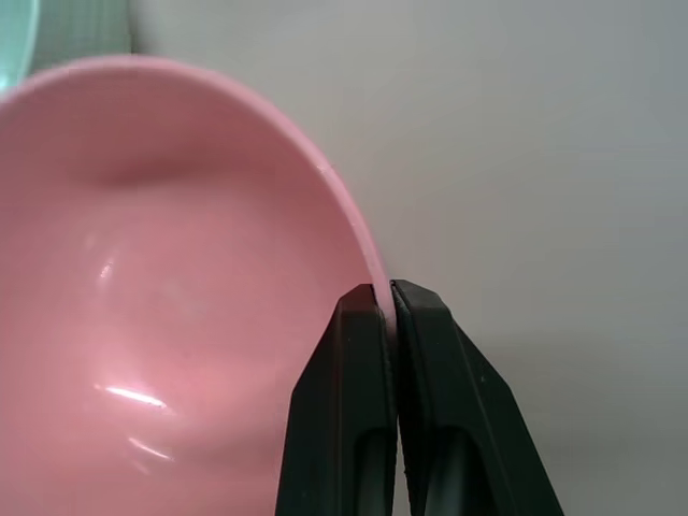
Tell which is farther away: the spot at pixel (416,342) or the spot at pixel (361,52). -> spot at pixel (361,52)
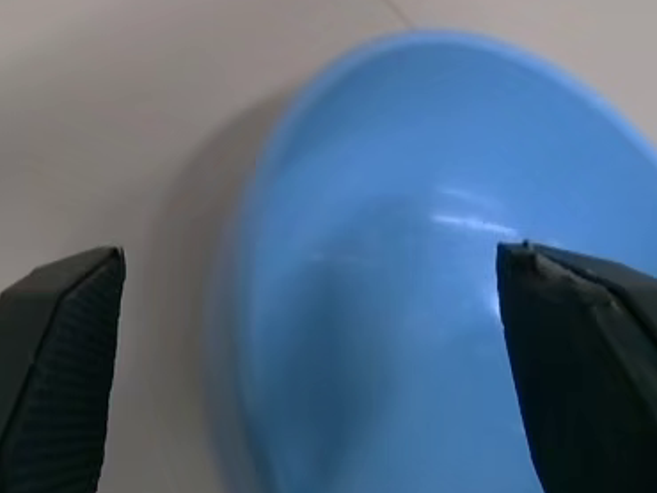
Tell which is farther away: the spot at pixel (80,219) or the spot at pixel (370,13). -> spot at pixel (370,13)
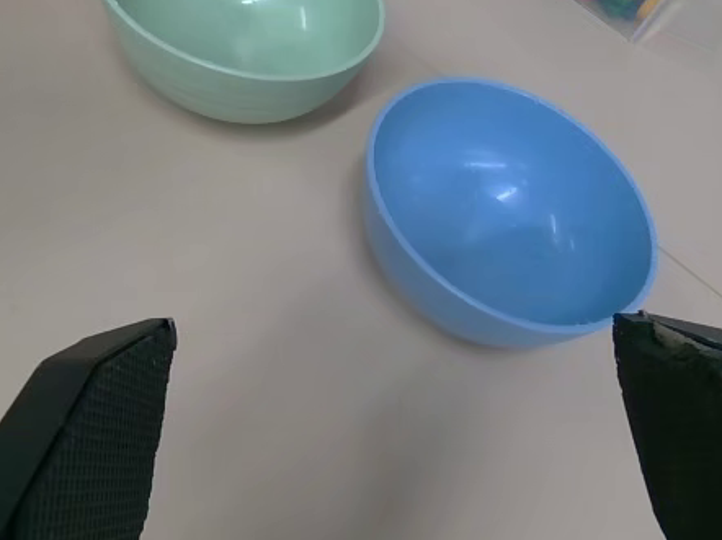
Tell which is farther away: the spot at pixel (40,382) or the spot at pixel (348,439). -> spot at pixel (348,439)
